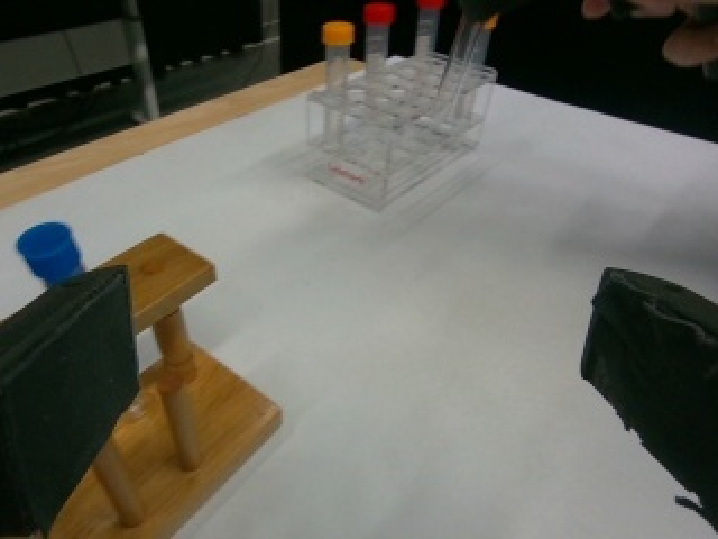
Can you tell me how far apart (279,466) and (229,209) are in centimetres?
21.5

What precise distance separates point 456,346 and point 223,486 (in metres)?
0.147

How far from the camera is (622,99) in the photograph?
866 millimetres

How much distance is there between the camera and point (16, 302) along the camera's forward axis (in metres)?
0.281

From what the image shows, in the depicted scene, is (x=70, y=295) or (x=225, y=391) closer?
(x=70, y=295)

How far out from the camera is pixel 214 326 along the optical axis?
0.281 metres

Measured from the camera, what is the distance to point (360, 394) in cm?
25.4

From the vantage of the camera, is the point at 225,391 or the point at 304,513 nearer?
the point at 304,513

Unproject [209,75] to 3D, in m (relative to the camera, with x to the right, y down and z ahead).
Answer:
(-0.720, -0.935, 2.285)

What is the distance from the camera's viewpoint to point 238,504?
0.205 m

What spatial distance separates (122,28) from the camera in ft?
5.196

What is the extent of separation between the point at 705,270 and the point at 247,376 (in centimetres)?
31.7

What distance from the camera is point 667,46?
0.277 meters

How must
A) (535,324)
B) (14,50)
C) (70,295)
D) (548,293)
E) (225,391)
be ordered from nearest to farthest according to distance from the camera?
(70,295) < (225,391) < (535,324) < (548,293) < (14,50)

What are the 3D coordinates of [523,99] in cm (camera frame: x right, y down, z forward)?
(18.9, -19.6, 58.1)

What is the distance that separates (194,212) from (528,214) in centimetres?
26.1

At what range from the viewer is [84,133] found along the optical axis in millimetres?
1735
